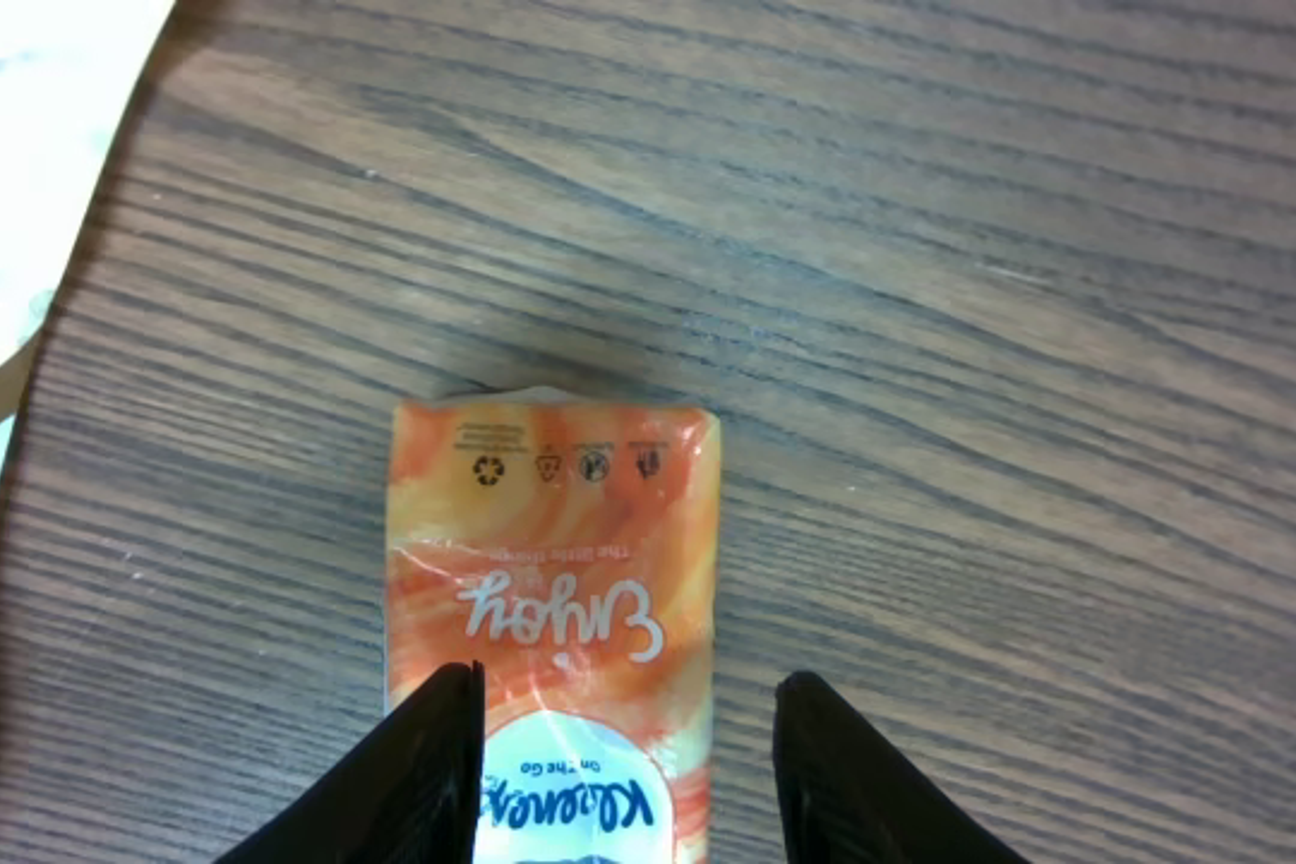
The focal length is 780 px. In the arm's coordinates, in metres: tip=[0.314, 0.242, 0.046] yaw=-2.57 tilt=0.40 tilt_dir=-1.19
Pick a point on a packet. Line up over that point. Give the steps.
Packet: at (550, 490)
Spot straight below the gripper: (625, 661)
Offset right in the image: about -0.010 m
Offset up in the image: about 0.025 m
Image right, in the arm's axes = (cos(yaw), sin(yaw)) = (cos(-2.57), sin(-2.57)) = (-0.841, -0.541)
Image up, in the arm's axes = (-sin(yaw), cos(yaw)) = (0.541, -0.841)
Move = offset right * image right + offset up * image up = -0.010 * (-0.841, -0.541) + 0.025 * (0.541, -0.841) = (0.022, -0.016) m
Target = tip + move = (0.314, 0.242) + (0.022, -0.016) = (0.336, 0.226) m
Length of the move = sqrt(0.022^2 + (-0.016)^2) = 0.027 m
Lined up before the move (within 0.02 m)? 0.027 >= 0.02, so no
